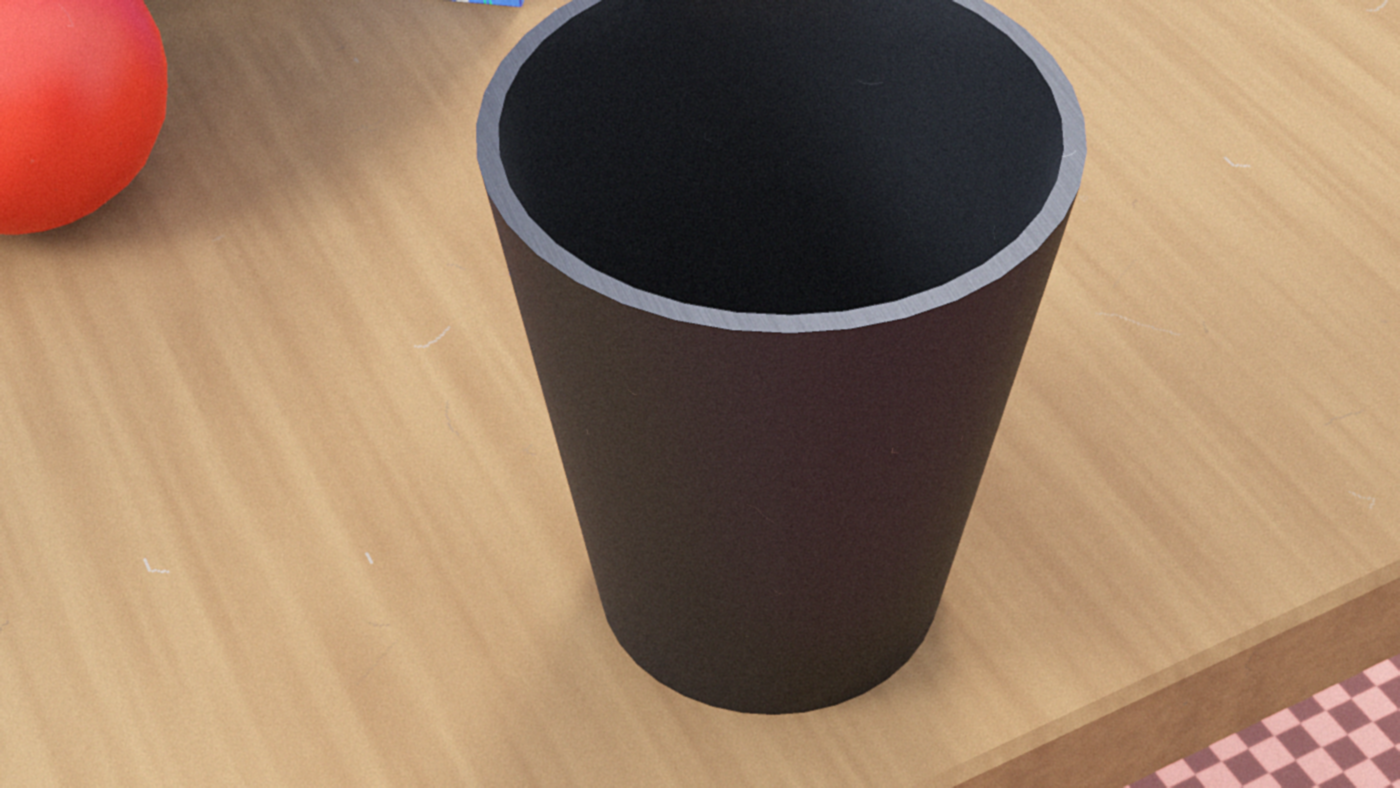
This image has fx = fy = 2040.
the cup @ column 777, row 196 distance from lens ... 32.3 cm
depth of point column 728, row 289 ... 33.3 cm
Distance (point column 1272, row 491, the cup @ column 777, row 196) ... 10.3 cm
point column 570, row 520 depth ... 34.9 cm
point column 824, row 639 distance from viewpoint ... 30.3 cm
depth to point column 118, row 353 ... 37.8 cm
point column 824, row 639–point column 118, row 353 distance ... 15.4 cm
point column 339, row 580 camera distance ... 34.0 cm
